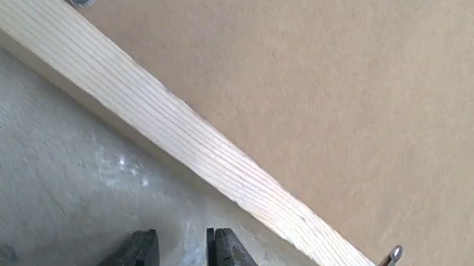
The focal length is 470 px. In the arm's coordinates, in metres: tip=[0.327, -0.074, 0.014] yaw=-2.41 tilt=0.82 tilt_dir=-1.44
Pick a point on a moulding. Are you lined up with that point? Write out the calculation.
Moulding: pixel (152, 102)
Going straight down, the gripper lands at: (168, 232)
Error right in the image ≈ -0.009 m
Error up in the image ≈ 0.043 m
Image right, in the arm's axes = (cos(yaw), sin(yaw)) = (cos(-2.41), sin(-2.41)) = (-0.744, -0.668)
Image up, in the arm's axes = (-sin(yaw), cos(yaw)) = (0.668, -0.744)
Move = error right * image right + error up * image up = -0.009 * (-0.744, -0.668) + 0.043 * (0.668, -0.744) = (0.035, -0.026) m
Goal = tip + move = (0.327, -0.074) + (0.035, -0.026) = (0.362, -0.100) m
Distance to move = sqrt(0.035^2 + (-0.026)^2) = 0.044 m
Lined up (within 0.02 m)? 0.044 >= 0.02, so no
